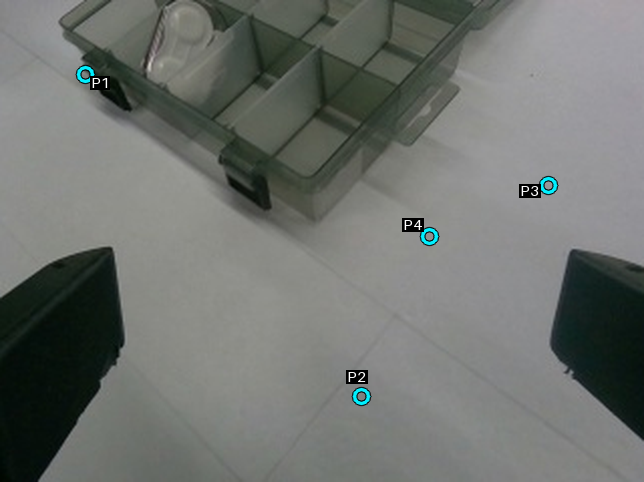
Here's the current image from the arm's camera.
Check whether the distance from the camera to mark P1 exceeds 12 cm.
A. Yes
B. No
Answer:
A
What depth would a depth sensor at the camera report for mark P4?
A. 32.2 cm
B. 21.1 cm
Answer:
B
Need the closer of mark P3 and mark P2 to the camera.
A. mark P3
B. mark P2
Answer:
B
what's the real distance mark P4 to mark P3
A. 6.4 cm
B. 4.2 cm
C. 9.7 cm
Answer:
A
